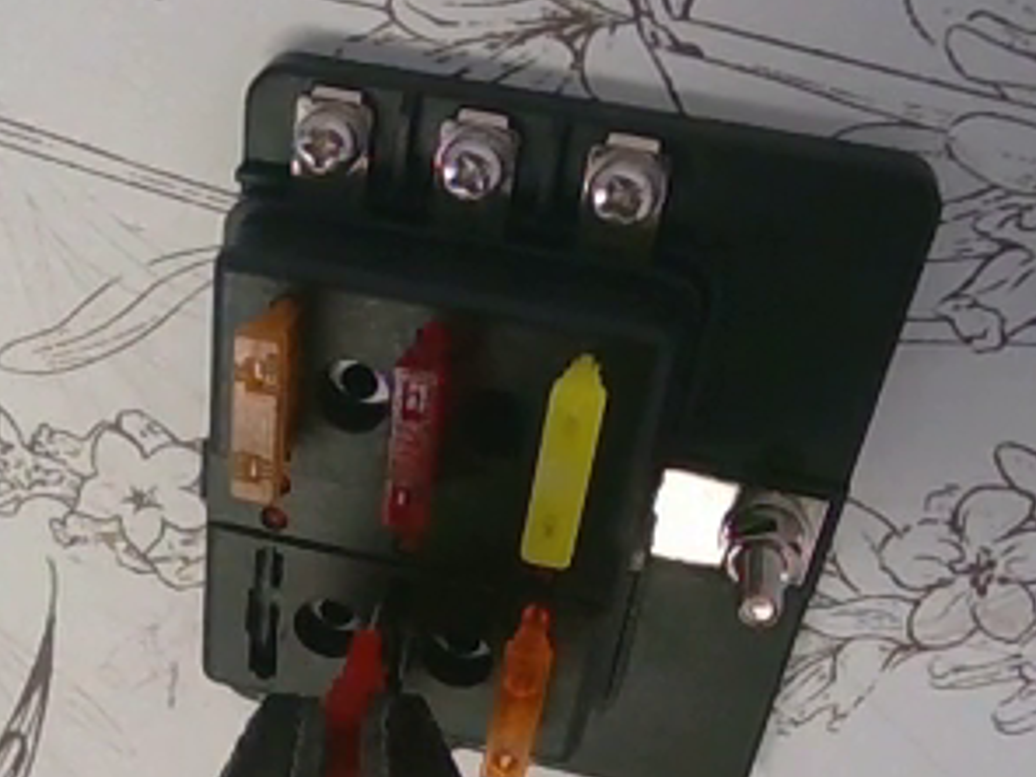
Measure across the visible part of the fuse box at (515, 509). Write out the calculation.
Real size ≈ 7.3 cm
Edges: (464, 745), (604, 102)
Size in pixels = sqrt((604 - 464)^2 + (745 - 102)^2) = 658 px
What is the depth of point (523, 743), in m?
0.15
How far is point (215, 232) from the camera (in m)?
0.16
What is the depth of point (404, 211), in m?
0.14
